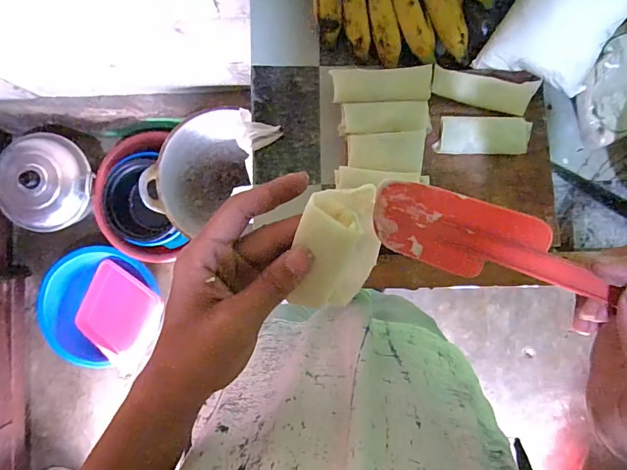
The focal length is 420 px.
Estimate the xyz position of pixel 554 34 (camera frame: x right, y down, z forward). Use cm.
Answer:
(22.8, -19.0, 39.2)

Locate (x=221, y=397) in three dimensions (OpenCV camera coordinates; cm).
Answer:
(-7.9, 14.0, 36.1)

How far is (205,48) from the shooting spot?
0.848 metres

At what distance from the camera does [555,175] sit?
47.5 centimetres

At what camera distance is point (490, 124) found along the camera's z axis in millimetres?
418

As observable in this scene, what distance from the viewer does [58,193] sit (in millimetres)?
1165

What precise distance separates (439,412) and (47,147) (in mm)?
1211

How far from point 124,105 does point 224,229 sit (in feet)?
3.420

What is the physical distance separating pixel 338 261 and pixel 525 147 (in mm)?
292

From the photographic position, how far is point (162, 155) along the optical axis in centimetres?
108.1

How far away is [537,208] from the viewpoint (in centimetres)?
44.4

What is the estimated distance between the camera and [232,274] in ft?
0.893

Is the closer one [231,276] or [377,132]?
[231,276]

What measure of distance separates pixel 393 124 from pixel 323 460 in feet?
1.053

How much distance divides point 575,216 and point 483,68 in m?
0.197

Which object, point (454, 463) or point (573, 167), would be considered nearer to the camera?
point (454, 463)

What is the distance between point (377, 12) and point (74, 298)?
1233mm

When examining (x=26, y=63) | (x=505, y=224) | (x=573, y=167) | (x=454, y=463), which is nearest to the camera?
(x=505, y=224)

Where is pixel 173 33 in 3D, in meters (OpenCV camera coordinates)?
(-0.268, -0.388, 0.805)

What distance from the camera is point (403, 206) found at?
0.248 metres

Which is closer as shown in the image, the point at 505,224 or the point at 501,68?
the point at 505,224

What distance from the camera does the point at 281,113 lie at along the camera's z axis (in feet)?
1.558

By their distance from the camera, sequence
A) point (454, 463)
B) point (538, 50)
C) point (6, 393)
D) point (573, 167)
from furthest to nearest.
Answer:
1. point (6, 393)
2. point (573, 167)
3. point (538, 50)
4. point (454, 463)
